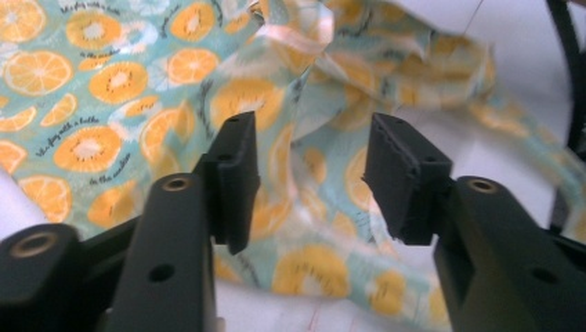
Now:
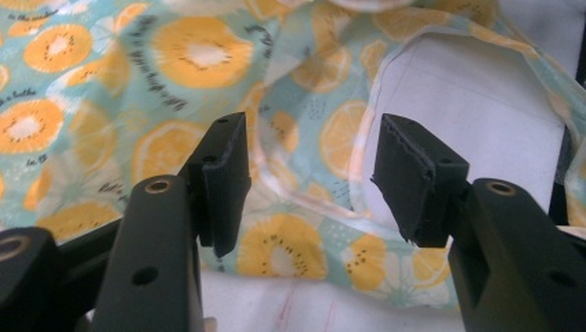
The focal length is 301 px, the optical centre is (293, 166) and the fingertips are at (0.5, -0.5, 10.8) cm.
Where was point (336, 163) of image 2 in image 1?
[359, 196]
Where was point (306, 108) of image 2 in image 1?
[333, 145]
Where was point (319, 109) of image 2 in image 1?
[345, 147]
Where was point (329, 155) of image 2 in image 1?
[353, 189]
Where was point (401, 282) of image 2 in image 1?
[417, 314]
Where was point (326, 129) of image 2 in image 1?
[351, 165]
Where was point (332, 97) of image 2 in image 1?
[357, 136]
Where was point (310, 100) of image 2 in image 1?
[337, 138]
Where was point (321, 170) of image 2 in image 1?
[346, 202]
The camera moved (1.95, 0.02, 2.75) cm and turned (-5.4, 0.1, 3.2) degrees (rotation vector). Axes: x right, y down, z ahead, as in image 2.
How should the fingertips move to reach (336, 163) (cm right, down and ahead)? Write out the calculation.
Same point in image 1: (359, 196)
Lens distortion: small
Without the rotation = (359, 196) rotated by (5.4, -0.1, -3.2) degrees = (359, 164)
Shift in x = 359 − 336 = 23 px
Pixels from centre = 359 − 293 = 66 px
Depth = (focal length × move right − pixels from centre × move ahead) ÷ shift = (301 × 1.95 − 66 × 2.75) ÷ 23 = (586.95 − 181.5) ÷ 23 = 405.45 ÷ 23 = 17.6 cm
Right of the camera = (x − centre x) × depth ÷ focal length = (336 − 293) × 17.6 ÷ 301 = 2.5 cm
Down from the camera = (y − centre y) × depth ÷ focal length = (163 − 166) × 17.6 ÷ 301 = -0.2 cm
Offset = (right, down, depth) − fingertips = (2.5, -0.2, 17.6) − (0.5, -0.5, 10.8) = (2.0, 0.3, 6.8) cm
Would the fingertips close on that exact spot? no
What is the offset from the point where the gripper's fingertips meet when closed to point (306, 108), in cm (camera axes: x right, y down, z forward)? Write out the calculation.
Same point in image 1: (333, 145)
Lens distortion: small
Without the rotation = (333, 145) rotated by (5.4, -0.1, -3.2) degrees = (331, 114)
Shift in x = 331 − 306 = 25 px
Pixels from centre = 331 − 293 = 38 px
Depth = (focal length × move right − pixels from centre × move ahead) ÷ shift = (301 × 1.95 − 38 × 2.75) ÷ 25 = (586.95 − 104.5) ÷ 25 = 482.45 ÷ 25 = 19.3 cm
Right of the camera = (x − centre x) × depth ÷ focal length = (306 − 293) × 19.3 ÷ 301 = 0.8 cm
Down from the camera = (y − centre y) × depth ÷ focal length = (108 − 166) × 19.3 ÷ 301 = -3.7 cm
Offset = (right, down, depth) − fingertips = (0.8, -3.7, 19.3) − (0.5, -0.5, 10.8) = (0.3, -3.2, 8.5) cm
Would the fingertips close on that exact spot? no
